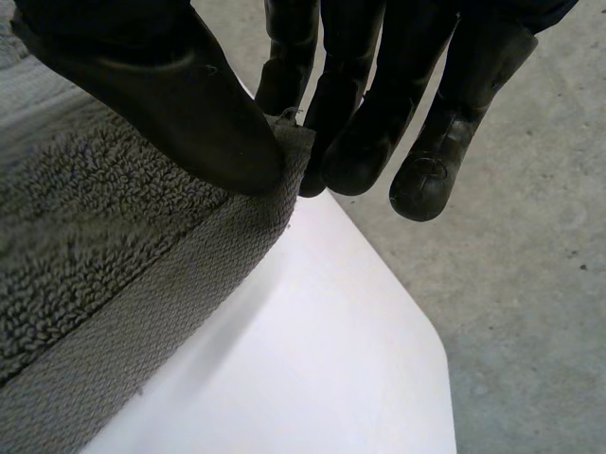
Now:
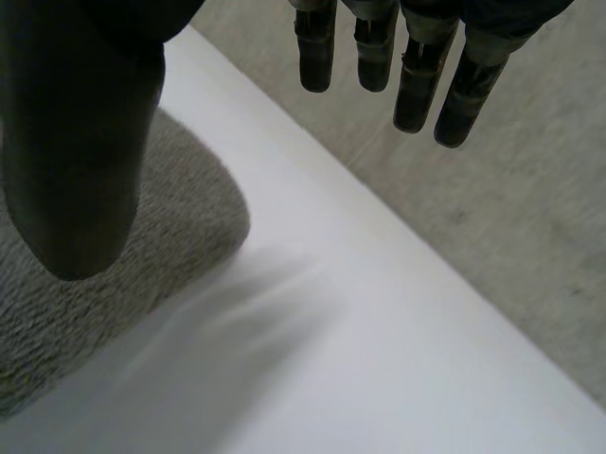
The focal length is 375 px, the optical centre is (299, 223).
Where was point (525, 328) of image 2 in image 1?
[353, 212]
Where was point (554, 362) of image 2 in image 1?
[375, 249]
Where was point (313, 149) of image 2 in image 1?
out of view
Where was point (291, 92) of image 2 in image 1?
out of view
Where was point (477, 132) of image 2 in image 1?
out of view
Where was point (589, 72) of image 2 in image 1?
out of view
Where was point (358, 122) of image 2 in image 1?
out of view
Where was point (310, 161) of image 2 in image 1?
out of view
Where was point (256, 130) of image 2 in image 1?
out of view
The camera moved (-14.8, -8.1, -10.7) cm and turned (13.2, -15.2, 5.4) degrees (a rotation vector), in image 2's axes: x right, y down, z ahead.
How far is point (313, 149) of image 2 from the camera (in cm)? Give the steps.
In image 1: out of view, so can't triangulate
Estimated depth ≈ 68.5 cm
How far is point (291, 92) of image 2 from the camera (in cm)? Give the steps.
In image 1: out of view, so can't triangulate
Estimated depth ≈ 75.3 cm
